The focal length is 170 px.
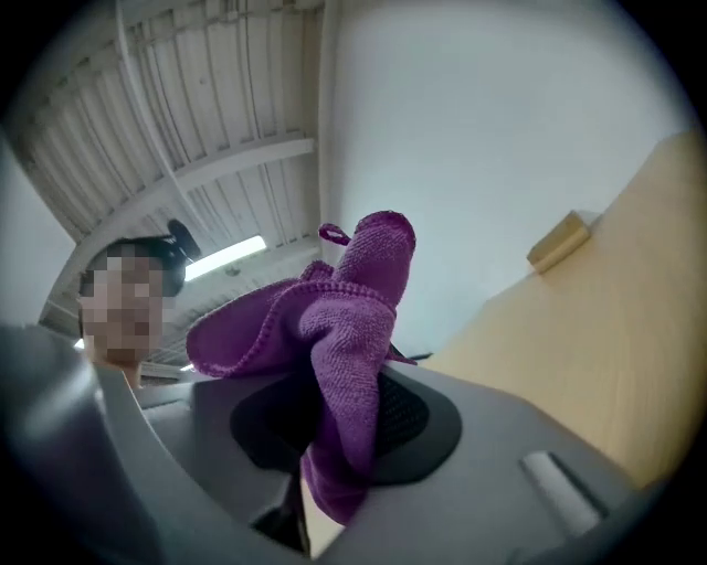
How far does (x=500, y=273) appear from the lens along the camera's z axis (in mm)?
608

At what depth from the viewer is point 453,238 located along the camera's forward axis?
2.554ft

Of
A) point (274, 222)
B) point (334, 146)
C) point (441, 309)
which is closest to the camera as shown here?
point (441, 309)

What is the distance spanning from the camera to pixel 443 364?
49.1 cm

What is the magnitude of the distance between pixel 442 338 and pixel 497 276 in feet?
2.357

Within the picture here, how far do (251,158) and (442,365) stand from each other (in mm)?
1871

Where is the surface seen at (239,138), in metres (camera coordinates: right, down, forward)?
(-1.035, -1.263, 1.093)

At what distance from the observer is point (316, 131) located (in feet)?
3.916

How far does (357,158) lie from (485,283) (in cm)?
119.5

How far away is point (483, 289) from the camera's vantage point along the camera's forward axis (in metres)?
0.722

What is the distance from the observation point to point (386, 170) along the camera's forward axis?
956 millimetres

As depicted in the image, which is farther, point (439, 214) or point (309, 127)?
point (309, 127)

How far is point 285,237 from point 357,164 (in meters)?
1.736

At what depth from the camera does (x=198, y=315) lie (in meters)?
2.620

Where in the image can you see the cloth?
(348, 331)

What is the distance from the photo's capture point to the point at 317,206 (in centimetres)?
197.7

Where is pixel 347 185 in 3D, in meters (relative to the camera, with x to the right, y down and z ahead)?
(-0.043, -0.824, 1.420)

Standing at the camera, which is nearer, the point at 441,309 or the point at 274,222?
the point at 441,309
